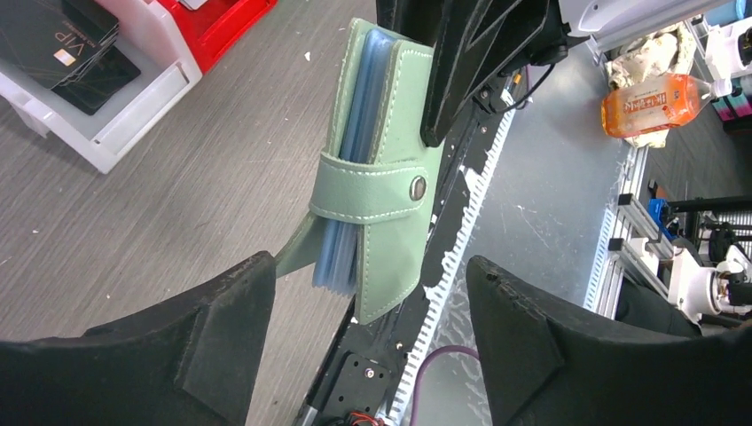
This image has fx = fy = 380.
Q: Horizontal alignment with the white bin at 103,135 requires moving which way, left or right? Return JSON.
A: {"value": "left"}
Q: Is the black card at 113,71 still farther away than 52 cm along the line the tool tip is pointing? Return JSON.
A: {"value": false}
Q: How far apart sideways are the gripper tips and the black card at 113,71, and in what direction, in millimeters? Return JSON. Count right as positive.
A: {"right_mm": -225}
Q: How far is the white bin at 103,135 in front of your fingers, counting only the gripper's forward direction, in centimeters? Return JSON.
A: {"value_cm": 15.0}
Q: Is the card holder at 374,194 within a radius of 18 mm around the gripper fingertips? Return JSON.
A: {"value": false}
